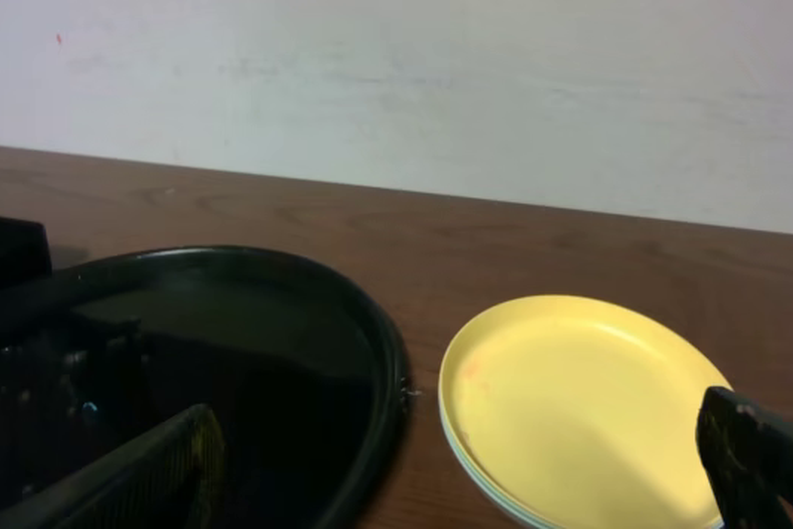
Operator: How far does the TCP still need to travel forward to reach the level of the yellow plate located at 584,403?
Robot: Approximately 7 inches
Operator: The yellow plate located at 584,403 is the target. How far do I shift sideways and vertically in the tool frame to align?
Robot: Right by 4 inches and down by 6 inches
